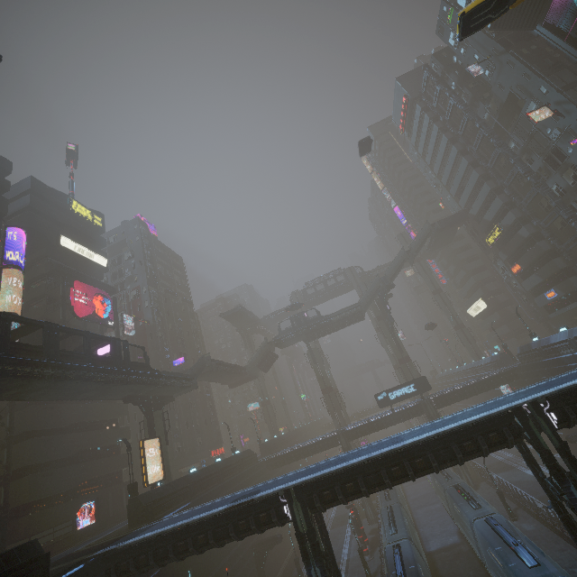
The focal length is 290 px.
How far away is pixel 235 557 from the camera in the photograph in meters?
29.4

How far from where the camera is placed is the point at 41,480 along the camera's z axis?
25.8m

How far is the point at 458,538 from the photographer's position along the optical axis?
101 ft

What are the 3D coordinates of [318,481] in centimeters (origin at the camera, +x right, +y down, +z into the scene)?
(168, 1079, 1609)

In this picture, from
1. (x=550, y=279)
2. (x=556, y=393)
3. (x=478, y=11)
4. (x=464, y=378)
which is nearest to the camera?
(x=556, y=393)

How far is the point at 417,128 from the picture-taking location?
57.3 metres

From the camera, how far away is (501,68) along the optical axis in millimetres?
37750

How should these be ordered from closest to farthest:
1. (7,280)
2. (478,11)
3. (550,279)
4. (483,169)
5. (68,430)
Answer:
(478,11) → (68,430) → (7,280) → (550,279) → (483,169)

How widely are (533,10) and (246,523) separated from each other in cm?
5131

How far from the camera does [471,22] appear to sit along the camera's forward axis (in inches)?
683

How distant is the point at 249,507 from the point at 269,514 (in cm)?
119

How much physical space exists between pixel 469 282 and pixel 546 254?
28556 mm

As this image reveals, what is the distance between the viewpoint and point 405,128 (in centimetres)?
6181

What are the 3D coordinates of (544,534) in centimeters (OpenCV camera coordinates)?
(2195, 2102, 2469)

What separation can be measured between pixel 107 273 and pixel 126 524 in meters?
43.5

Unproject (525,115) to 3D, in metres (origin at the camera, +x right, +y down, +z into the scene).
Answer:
(30.68, -22.39, 37.41)

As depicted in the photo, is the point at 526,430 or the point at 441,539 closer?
the point at 526,430

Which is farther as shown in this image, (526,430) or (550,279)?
(550,279)

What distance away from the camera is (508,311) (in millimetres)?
60844

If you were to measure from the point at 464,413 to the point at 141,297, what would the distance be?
5119 centimetres

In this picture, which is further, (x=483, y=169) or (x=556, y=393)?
(x=483, y=169)

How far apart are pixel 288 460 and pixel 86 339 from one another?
3446cm

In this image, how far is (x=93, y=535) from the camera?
27.7 metres
